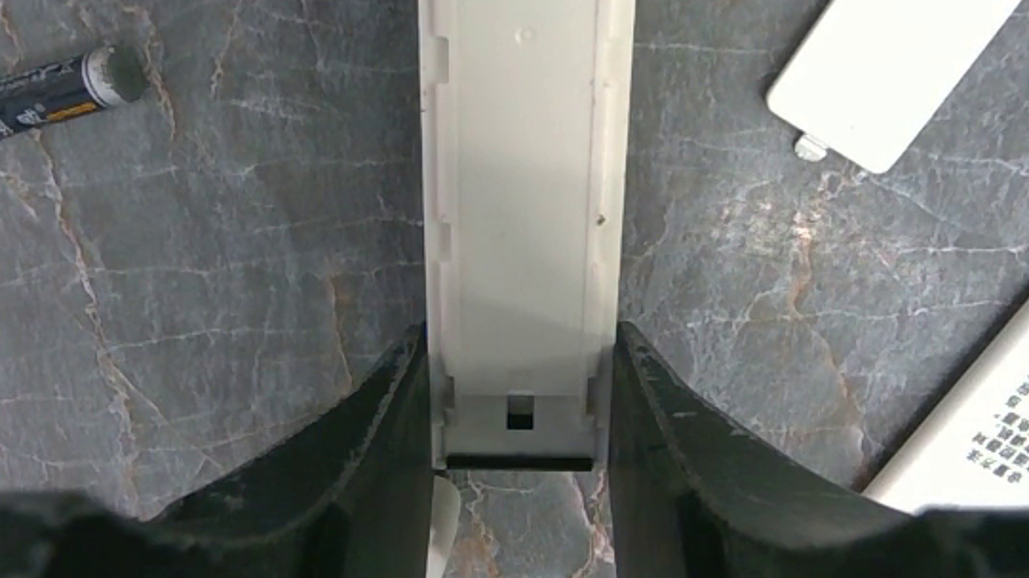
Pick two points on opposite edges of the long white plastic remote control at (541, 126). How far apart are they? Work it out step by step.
Real size ≈ 2.9 cm
Endpoints: (421, 126), (628, 126)
Size in the image = 628 - 421 = 207 px
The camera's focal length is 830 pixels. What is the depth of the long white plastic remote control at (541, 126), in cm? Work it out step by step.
Distance = focal length × real size / size in the image = 830 × 2.9 / 207 = 11.6 cm
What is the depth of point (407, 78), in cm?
13.7
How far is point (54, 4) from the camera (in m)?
0.137
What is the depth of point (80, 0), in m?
0.136
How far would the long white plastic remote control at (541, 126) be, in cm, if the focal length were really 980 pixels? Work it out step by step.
Distance = focal length × real size / size in the image = 980 × 2.9 / 207 = 13.7 cm
